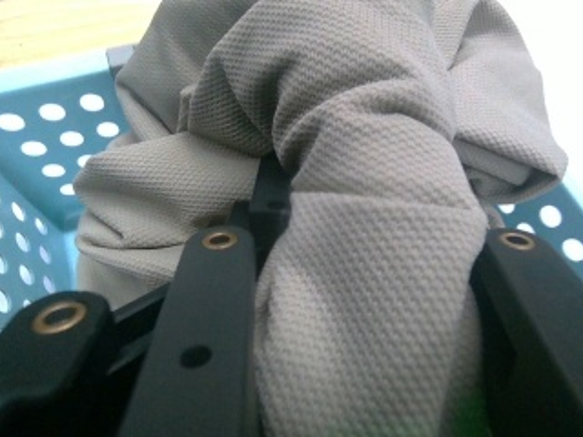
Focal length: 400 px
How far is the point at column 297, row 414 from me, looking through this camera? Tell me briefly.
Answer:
The depth of the point at column 297, row 414 is 0.063 metres.
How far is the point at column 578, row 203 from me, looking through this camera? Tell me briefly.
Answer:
The depth of the point at column 578, row 203 is 0.141 metres.
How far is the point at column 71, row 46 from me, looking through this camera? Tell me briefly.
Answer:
The depth of the point at column 71, row 46 is 0.317 metres.
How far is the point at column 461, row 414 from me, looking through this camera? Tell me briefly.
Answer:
The depth of the point at column 461, row 414 is 0.067 metres.
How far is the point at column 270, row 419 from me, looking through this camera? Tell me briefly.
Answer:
The depth of the point at column 270, row 419 is 0.065 metres.
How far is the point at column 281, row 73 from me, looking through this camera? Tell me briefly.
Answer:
The depth of the point at column 281, row 73 is 0.087 metres.
